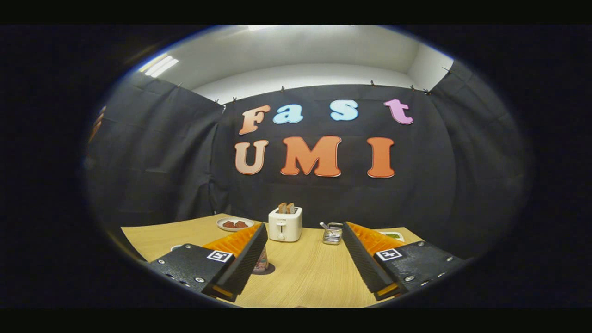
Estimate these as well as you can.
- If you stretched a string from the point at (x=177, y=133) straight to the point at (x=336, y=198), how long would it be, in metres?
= 1.208
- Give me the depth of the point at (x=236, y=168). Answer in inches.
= 43.5
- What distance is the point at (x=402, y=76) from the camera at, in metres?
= 1.095
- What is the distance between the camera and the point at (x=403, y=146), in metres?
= 0.759
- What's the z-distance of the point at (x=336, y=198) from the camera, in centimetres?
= 85.8
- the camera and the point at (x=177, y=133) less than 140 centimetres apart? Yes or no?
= yes
